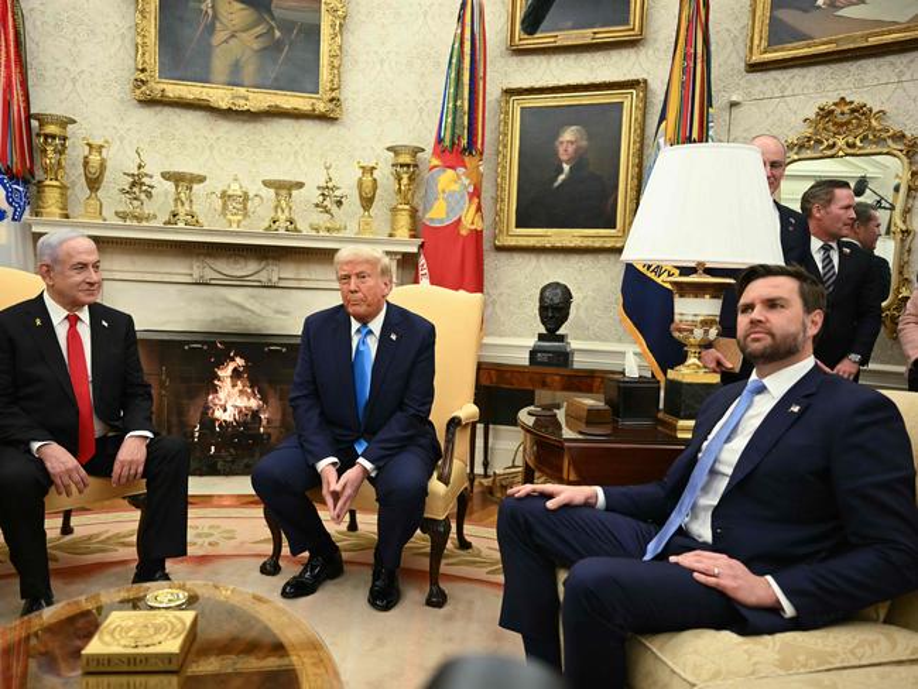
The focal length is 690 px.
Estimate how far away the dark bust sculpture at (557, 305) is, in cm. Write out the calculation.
Endpoints: (555, 281), (555, 335)
Physical span ≈ 36.5 cm
Span in pixels = 335 − 281 = 54 px
Distance from the camera = focal length × physical span ÷ span in pixels = 690 × 36.5 ÷ 54 = 466.4 cm
